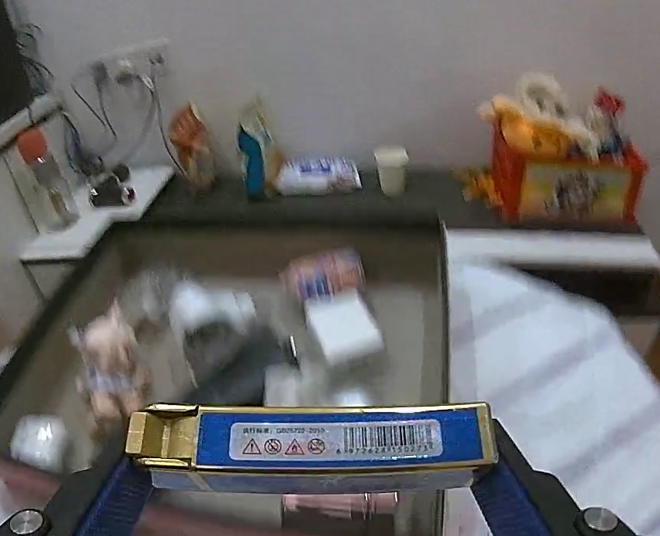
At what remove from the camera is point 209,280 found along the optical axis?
393mm

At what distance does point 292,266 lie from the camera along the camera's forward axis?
387 mm

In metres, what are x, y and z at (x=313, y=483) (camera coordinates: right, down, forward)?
(-0.003, 0.047, 0.096)

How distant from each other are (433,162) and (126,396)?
41.72 inches

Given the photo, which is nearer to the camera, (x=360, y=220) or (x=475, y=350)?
(x=475, y=350)

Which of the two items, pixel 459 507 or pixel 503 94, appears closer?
pixel 459 507

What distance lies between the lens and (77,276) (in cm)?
34.3

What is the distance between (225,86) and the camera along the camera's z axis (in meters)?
1.12

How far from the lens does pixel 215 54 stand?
1.07 metres

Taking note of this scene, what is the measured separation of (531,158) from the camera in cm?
88.8

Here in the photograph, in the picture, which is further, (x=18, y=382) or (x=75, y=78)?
(x=75, y=78)

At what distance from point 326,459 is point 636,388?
276mm

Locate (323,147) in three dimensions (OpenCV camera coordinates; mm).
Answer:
(-14, -312, 1201)

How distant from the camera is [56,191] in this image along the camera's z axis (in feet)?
3.36

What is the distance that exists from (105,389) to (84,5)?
3.795 feet

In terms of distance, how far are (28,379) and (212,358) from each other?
13.8cm

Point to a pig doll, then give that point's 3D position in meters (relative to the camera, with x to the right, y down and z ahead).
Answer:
[111, 360], at (-0.142, 0.059, 0.282)

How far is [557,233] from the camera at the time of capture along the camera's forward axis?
0.94 m
